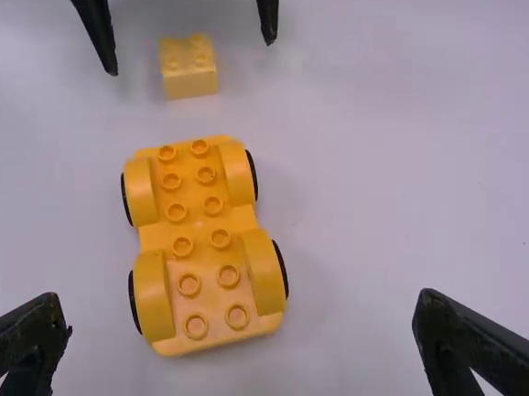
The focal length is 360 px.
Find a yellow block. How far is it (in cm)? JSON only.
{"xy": [209, 277], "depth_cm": 14.3}
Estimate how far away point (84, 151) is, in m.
0.202
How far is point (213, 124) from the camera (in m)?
0.212
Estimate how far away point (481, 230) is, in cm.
17.9
